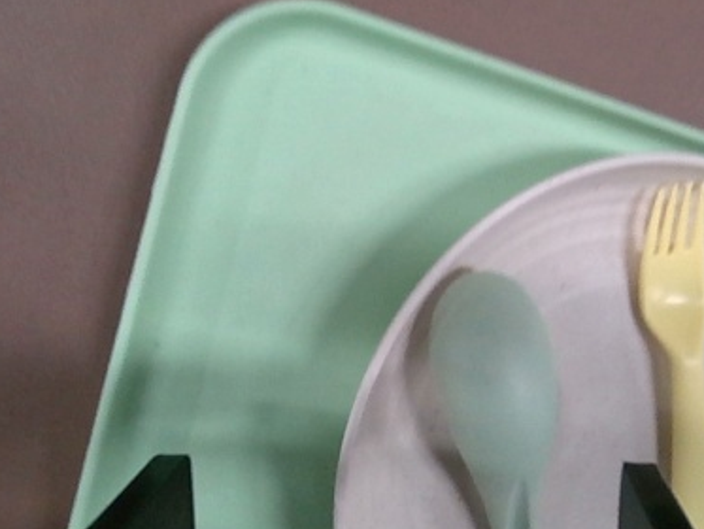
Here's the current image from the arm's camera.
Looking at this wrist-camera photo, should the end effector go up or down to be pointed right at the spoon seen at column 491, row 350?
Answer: up
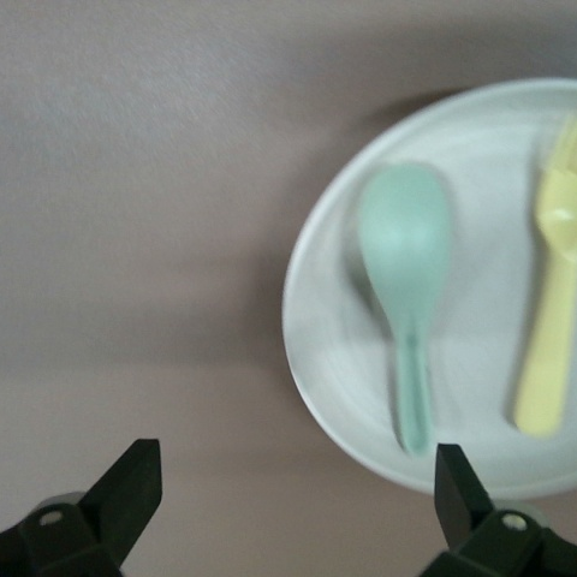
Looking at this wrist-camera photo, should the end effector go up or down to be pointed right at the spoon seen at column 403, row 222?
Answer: up
